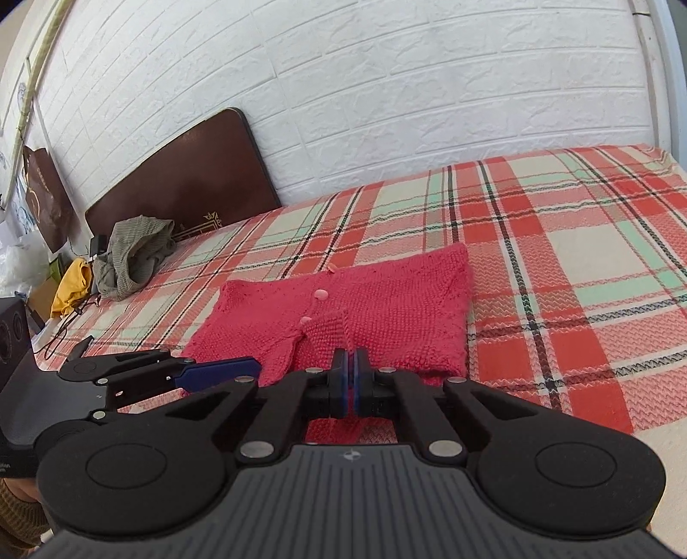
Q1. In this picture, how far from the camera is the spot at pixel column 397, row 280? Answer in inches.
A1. Maybe 9.5 inches.

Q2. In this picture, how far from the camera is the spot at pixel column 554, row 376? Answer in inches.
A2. Maybe 6.0 inches.

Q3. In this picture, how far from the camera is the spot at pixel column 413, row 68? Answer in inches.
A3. Maybe 18.1 inches.

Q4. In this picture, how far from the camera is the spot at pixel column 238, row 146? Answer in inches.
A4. Maybe 23.9 inches.

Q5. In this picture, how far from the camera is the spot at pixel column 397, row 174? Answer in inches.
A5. Maybe 22.9 inches.

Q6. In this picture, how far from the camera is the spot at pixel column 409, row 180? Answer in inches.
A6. Maybe 19.3 inches.

